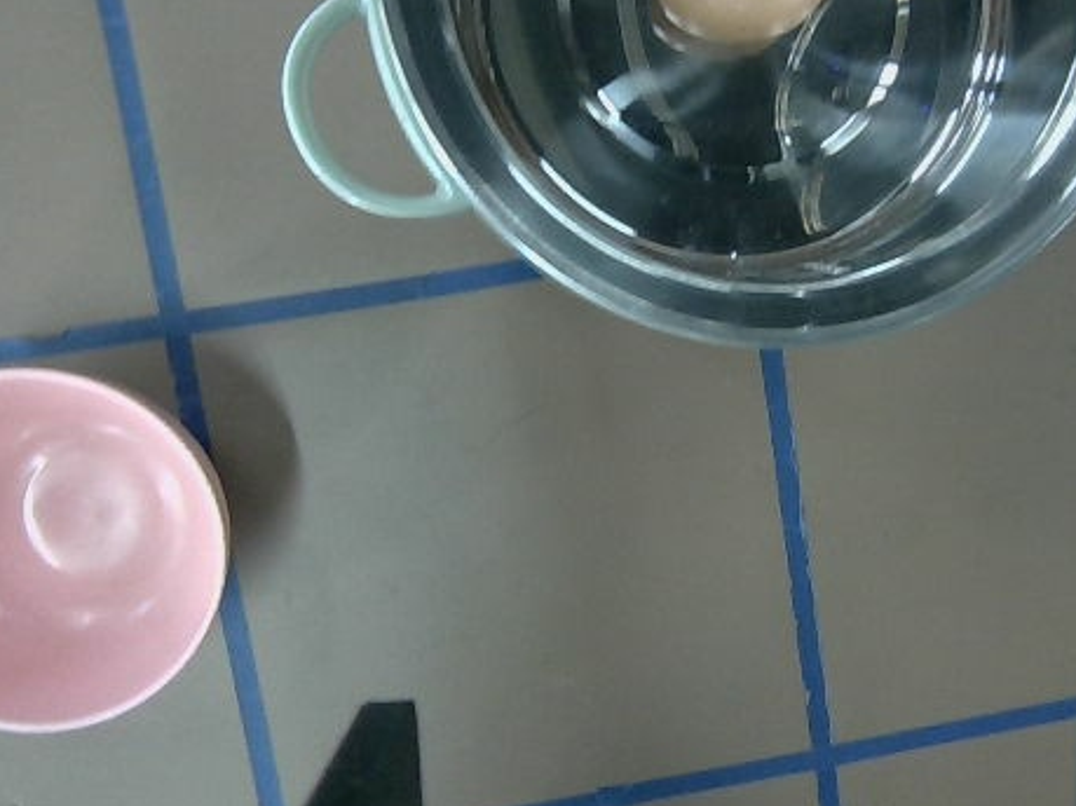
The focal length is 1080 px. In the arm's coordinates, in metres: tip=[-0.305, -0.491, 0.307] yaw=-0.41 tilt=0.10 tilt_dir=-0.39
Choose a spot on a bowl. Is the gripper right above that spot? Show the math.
Bowl: at (66, 530)
Where the gripper would land: (618, 396)
Gap right in the picture ≈ -0.222 m
Gap up in the picture ≈ -0.046 m
Picture right, in the arm's axes = (cos(yaw), sin(yaw)) = (cos(-0.41), sin(-0.41)) = (0.917, -0.399)
Picture up, in the arm's axes = (-sin(yaw), cos(yaw)) = (0.399, 0.917)
Move = gap right × picture right + gap up × picture up = -0.222 × (0.917, -0.399) + (-0.046) × (0.399, 0.917) = (-0.222, 0.046) m
Goal = tip + move = (-0.305, -0.491) + (-0.222, 0.046) = (-0.527, -0.445) m
Length of the move = √((-0.222)² + 0.046²) = 0.227 m
Lined up (within 0.02 m)? 0.227 ≥ 0.02, so no
